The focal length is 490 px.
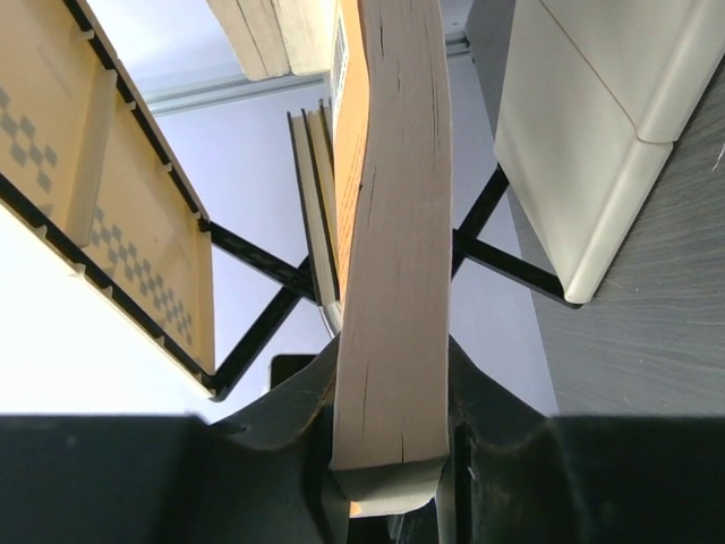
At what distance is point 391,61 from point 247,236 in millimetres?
723

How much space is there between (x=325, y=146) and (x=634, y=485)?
0.460 metres

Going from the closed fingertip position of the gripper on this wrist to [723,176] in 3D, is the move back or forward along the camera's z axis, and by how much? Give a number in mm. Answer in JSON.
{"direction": "forward", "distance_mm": 145}

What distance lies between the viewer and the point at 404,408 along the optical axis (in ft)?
0.291

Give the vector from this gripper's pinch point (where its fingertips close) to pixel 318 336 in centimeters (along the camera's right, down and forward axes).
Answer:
(-7.7, 8.2, 63.9)

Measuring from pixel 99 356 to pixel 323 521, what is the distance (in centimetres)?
84.2

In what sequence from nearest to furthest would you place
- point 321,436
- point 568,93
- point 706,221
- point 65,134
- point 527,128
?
1. point 321,436
2. point 706,221
3. point 65,134
4. point 568,93
5. point 527,128

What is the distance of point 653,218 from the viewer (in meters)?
0.378

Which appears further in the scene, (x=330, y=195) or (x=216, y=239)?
(x=216, y=239)

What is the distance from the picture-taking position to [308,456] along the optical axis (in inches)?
2.68

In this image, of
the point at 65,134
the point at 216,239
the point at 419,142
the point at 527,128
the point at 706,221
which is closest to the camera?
the point at 419,142

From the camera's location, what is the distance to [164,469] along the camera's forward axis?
35 mm

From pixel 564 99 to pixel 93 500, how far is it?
18.67 inches

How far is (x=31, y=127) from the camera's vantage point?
1.109 ft

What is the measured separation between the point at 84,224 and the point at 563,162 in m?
0.404

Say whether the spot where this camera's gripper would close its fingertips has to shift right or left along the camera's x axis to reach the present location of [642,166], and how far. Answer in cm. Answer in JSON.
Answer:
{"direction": "right", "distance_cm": 19.7}

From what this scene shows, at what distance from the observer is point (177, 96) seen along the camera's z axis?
2.689 feet

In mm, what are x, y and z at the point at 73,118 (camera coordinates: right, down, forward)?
(-223, -119, 398)

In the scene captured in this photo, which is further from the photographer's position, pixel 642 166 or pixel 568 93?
pixel 568 93

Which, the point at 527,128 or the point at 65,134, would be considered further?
the point at 527,128

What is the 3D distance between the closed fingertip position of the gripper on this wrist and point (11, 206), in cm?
25.0

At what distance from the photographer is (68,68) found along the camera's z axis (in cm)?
40.6

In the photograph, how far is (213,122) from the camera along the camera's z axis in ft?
2.730

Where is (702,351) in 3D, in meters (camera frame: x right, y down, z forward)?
(0.259, 0.061, 0.349)

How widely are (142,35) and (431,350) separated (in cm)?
75.5

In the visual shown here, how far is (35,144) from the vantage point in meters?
0.340

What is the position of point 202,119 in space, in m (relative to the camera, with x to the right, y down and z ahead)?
(-0.262, -0.251, 0.833)
